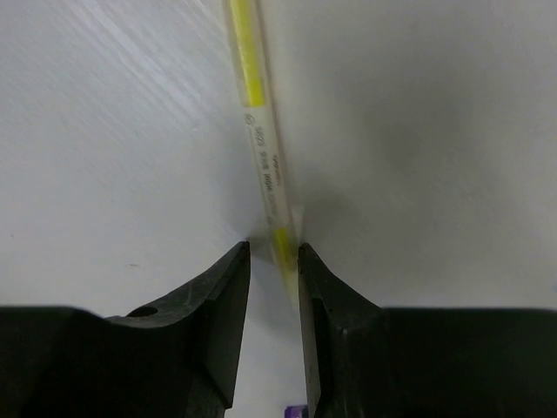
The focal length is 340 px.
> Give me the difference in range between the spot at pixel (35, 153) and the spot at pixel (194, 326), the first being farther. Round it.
The spot at pixel (35, 153) sits 0.07 metres further back.
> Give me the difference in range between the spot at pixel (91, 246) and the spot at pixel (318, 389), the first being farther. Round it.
The spot at pixel (91, 246) sits 0.10 metres further back.
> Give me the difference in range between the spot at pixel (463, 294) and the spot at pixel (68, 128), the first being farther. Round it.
The spot at pixel (463, 294) sits 0.03 metres further back.
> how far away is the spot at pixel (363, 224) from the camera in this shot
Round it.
It's roughly 0.14 metres from the lens.
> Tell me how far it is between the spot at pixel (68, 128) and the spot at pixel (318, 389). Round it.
I get 0.13 metres.
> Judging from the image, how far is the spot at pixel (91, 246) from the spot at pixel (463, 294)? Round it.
About 0.17 metres, straight-line.
